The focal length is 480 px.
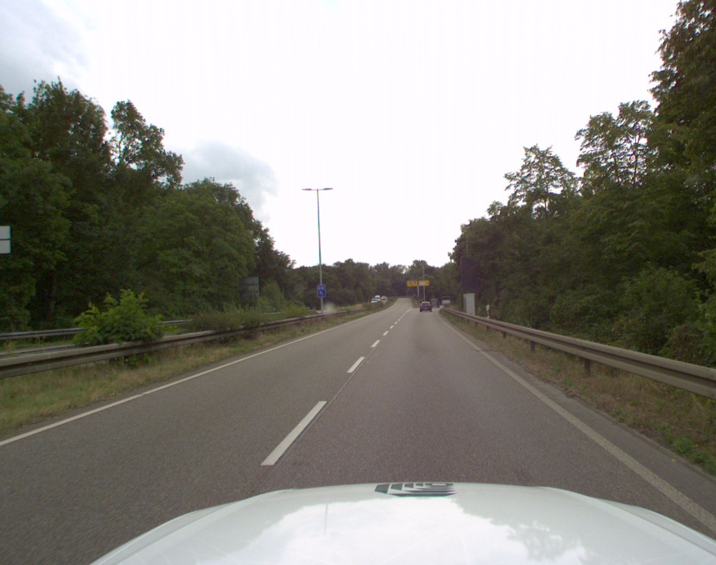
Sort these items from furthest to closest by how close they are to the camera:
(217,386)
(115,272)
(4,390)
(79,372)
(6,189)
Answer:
1. (115,272)
2. (6,189)
3. (79,372)
4. (217,386)
5. (4,390)

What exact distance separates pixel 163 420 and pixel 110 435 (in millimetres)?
710

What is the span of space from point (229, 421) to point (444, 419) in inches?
109

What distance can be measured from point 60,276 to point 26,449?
3288cm

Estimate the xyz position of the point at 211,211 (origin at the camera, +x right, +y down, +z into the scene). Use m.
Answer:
(-16.12, -7.84, 56.72)

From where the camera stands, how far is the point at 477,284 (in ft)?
136

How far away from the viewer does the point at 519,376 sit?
916 centimetres

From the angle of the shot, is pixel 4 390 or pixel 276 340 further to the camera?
pixel 276 340

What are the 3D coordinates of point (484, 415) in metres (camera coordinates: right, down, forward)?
(1.66, 1.71, 6.02)

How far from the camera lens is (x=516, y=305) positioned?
25894 mm

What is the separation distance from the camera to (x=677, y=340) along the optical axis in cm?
1288

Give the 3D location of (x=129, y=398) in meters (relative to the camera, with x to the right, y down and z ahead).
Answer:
(-3.65, 1.88, 8.15)

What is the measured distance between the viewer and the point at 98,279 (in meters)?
36.8

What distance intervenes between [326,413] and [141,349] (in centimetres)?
692

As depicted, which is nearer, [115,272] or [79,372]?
[79,372]

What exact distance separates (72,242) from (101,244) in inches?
133

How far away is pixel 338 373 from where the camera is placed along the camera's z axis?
10.1 m

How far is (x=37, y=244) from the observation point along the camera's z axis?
1056 inches

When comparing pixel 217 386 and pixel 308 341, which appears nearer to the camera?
pixel 217 386

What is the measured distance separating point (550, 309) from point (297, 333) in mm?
12846

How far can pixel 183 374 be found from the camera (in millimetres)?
10725

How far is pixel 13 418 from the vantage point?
6.49 meters

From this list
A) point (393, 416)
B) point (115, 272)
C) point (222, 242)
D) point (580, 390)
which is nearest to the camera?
point (393, 416)
